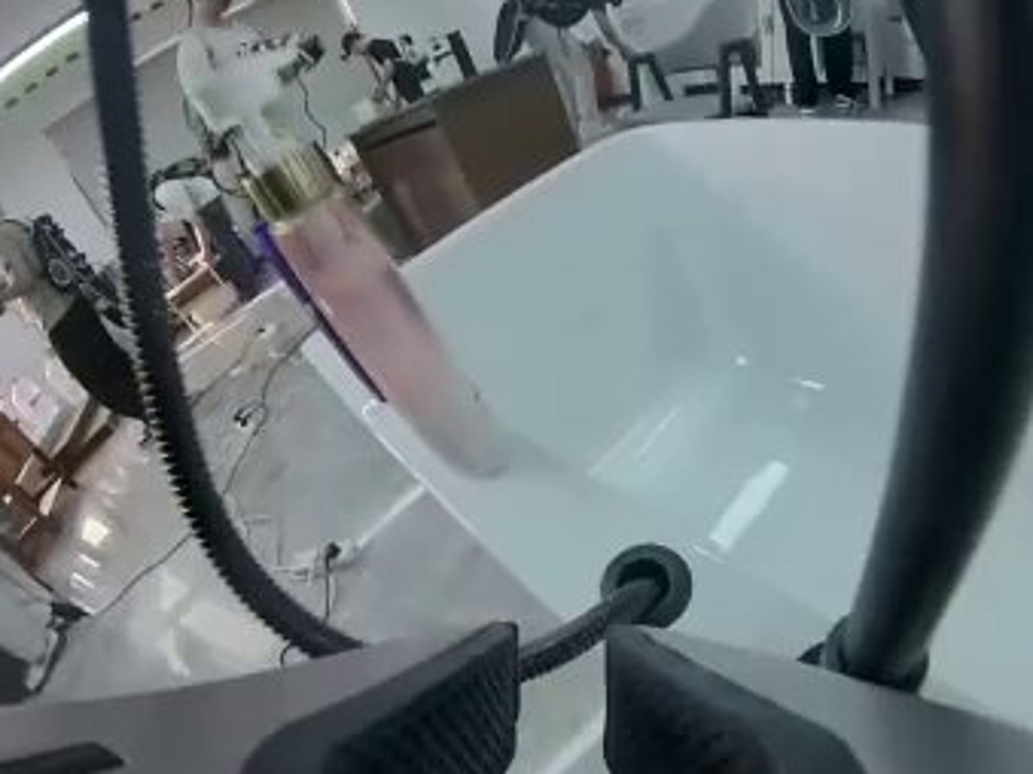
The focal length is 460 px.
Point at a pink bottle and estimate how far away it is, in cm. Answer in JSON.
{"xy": [330, 248], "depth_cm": 20.0}
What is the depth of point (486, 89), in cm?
122.5
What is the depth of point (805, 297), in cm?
72.1
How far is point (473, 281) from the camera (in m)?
0.70
